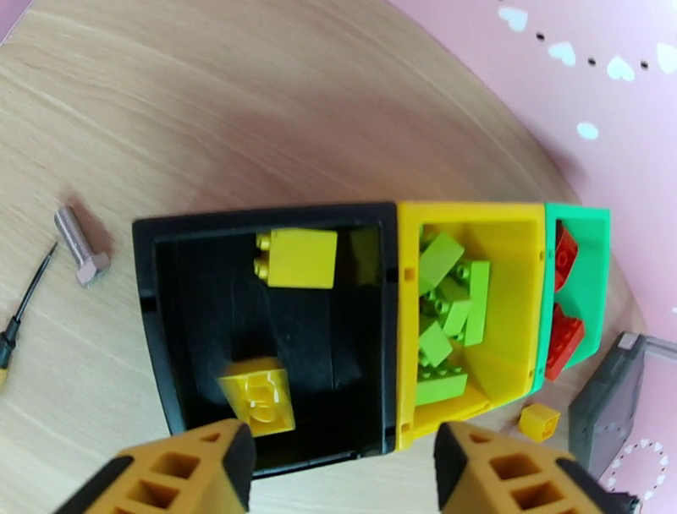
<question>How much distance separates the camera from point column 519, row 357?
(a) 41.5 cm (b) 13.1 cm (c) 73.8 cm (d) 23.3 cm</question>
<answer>(d)</answer>
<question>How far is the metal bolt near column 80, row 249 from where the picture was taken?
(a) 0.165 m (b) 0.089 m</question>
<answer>(a)</answer>
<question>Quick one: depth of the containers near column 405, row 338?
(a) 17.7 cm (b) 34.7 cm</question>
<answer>(a)</answer>
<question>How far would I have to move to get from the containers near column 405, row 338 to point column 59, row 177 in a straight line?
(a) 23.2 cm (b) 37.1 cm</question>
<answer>(a)</answer>
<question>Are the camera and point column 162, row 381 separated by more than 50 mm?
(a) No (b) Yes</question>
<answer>(b)</answer>
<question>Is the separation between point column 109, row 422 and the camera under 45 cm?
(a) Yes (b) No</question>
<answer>(a)</answer>
